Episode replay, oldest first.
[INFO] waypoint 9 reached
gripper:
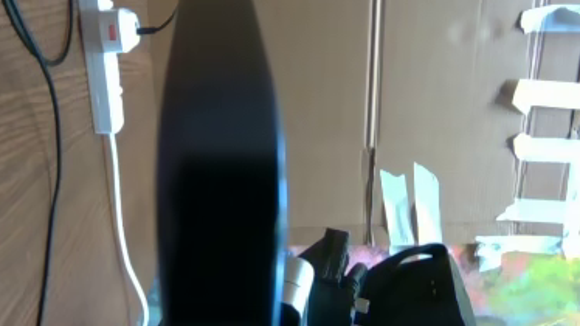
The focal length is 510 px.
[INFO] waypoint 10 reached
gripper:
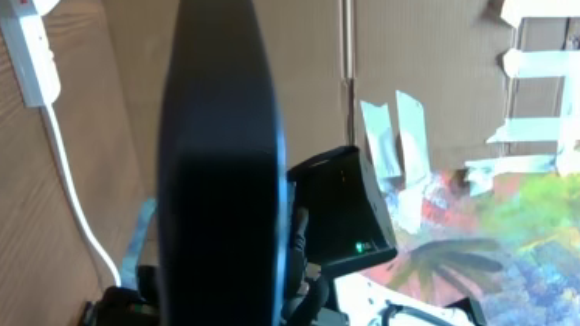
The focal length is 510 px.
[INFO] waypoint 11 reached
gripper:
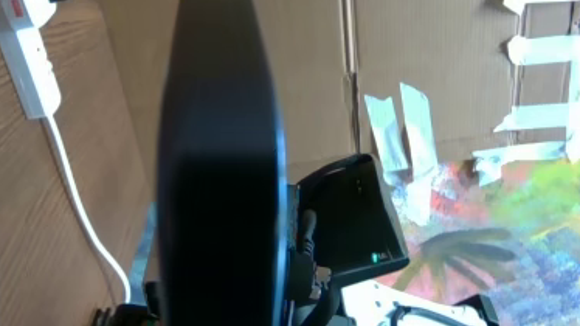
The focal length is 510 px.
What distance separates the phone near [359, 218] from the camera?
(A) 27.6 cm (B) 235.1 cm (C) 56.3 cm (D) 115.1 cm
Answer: A
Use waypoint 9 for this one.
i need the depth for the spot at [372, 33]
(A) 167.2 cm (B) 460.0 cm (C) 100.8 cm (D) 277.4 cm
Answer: C
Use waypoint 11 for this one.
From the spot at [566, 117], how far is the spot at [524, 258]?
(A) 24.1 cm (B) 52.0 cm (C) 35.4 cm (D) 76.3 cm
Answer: C
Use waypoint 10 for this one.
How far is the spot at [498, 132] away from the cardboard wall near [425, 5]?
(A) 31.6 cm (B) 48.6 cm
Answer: A
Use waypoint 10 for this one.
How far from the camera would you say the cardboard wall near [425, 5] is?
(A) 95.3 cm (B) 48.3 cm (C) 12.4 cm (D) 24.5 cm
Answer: A
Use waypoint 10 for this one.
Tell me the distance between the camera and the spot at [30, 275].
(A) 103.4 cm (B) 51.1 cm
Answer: B
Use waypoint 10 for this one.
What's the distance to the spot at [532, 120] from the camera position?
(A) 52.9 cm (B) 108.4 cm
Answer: B
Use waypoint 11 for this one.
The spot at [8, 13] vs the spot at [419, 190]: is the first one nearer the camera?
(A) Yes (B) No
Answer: A
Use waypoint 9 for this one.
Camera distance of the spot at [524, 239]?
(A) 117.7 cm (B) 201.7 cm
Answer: A
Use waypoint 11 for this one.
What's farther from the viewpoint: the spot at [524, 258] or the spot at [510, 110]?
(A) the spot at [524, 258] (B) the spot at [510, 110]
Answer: A
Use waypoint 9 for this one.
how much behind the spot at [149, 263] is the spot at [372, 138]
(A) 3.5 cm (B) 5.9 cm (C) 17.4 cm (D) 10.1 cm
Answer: C
